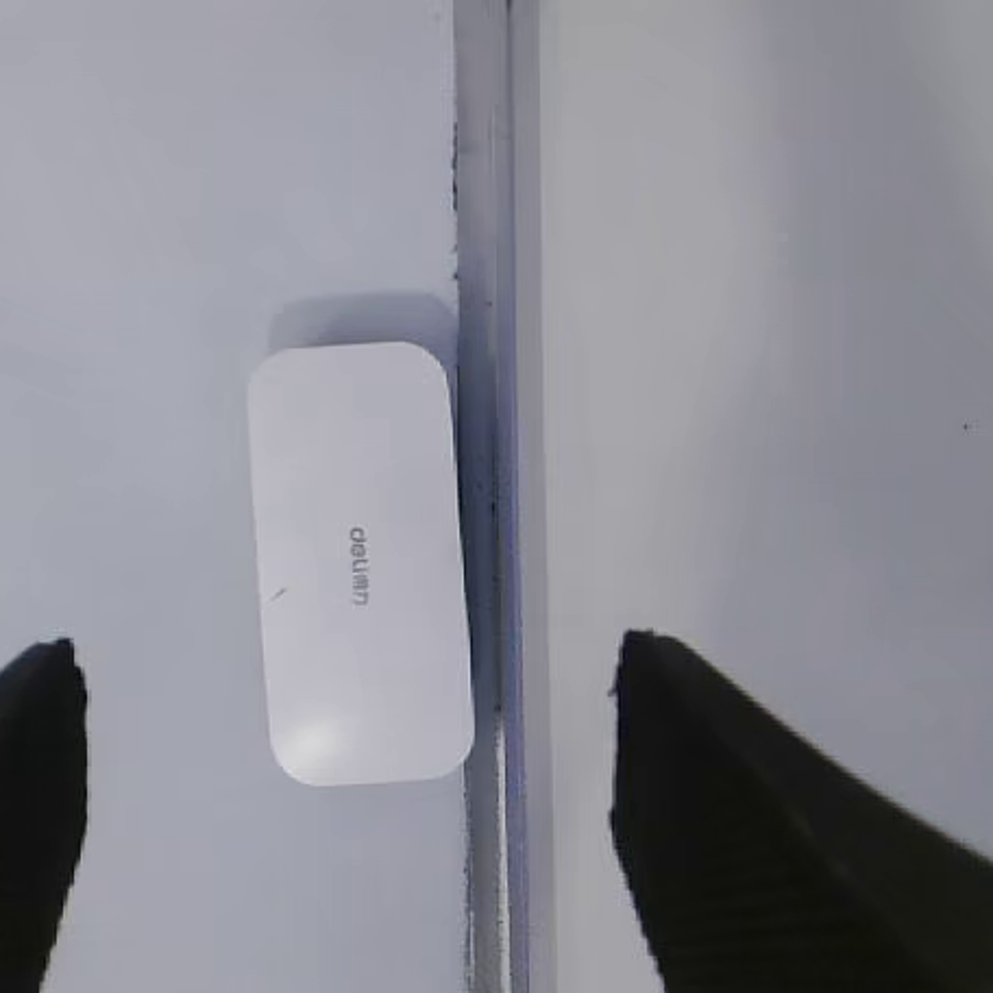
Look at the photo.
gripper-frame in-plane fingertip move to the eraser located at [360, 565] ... Right 0.7 cm; down 8.0 cm.
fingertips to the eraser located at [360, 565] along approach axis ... 17.8 cm.
